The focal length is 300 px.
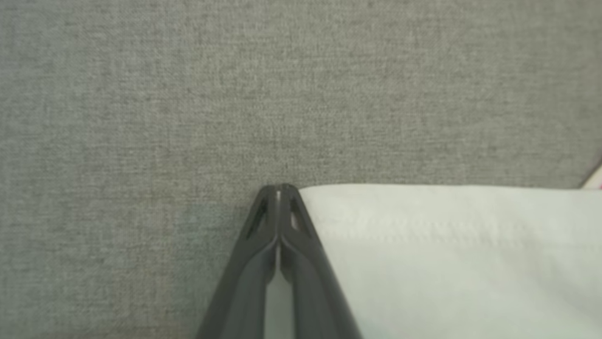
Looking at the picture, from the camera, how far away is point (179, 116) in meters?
0.093

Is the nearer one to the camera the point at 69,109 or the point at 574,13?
the point at 69,109

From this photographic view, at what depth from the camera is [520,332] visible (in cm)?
9.7

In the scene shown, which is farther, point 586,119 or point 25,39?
point 586,119

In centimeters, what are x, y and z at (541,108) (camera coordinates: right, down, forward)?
(8.4, -2.1, 11.1)

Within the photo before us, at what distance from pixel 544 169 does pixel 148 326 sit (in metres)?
0.141

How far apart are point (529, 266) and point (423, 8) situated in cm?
9.4

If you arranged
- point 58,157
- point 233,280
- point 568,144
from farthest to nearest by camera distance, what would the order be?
point 568,144
point 58,157
point 233,280

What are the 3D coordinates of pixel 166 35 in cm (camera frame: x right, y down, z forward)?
(-4.5, -4.5, 9.6)

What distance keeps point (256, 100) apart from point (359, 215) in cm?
5.0

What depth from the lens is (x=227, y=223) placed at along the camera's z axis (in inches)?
3.60

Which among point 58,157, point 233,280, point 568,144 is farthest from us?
point 568,144

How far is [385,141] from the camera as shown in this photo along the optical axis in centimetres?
10.1

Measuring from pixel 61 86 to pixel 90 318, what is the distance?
0.248 ft

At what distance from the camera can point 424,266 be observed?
97mm

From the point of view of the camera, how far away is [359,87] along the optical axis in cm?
10.2

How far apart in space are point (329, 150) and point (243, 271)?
49 millimetres

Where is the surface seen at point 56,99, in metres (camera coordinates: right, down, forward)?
(-0.080, -0.023, 0.088)

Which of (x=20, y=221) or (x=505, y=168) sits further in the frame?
(x=505, y=168)

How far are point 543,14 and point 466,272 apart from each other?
0.099 m

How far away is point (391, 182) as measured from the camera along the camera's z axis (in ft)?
0.328

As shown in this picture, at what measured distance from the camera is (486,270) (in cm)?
9.9

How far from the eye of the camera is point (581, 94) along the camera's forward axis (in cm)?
11.4
